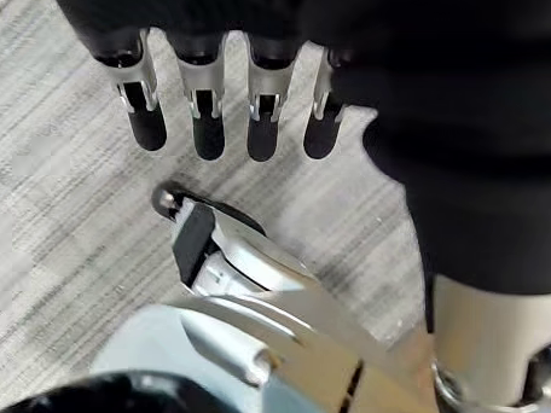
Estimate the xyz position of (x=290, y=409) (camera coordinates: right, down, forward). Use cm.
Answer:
(0.4, 5.9, 10.2)

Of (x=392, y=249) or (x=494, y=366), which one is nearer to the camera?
(x=494, y=366)

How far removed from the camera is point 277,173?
57.7cm

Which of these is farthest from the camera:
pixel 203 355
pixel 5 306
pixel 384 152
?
pixel 5 306

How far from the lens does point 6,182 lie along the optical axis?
1.756 feet

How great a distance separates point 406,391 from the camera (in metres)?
0.156

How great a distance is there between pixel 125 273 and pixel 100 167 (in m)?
0.166

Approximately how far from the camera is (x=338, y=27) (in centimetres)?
6.5

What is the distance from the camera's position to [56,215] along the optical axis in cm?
54.2

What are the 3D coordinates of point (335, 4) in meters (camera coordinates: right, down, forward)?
(0.009, -0.031, 0.062)

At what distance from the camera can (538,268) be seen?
73mm

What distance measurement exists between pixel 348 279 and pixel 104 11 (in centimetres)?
55.0

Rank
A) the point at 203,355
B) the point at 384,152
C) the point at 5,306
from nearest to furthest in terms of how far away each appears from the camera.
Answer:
the point at 384,152, the point at 203,355, the point at 5,306

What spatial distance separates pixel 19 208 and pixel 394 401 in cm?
59.3

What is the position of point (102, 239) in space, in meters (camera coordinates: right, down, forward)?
(-0.268, 0.051, 0.549)

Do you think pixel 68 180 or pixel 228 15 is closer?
pixel 228 15

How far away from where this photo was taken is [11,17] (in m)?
0.540

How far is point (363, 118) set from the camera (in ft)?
1.939

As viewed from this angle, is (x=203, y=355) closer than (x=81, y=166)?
Yes

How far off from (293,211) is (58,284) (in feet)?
1.254

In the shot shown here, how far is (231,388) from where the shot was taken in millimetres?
102

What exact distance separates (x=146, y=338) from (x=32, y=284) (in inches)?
21.24

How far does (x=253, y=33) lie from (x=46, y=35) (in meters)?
0.592
